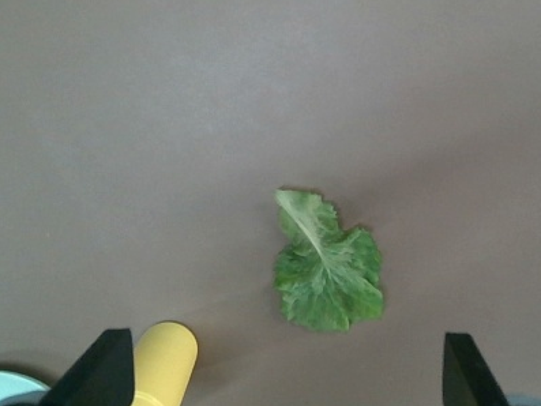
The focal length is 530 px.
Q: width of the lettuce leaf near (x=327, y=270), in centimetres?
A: About 11.1 cm.
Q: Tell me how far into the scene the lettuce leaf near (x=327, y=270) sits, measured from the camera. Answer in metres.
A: 0.549 m.
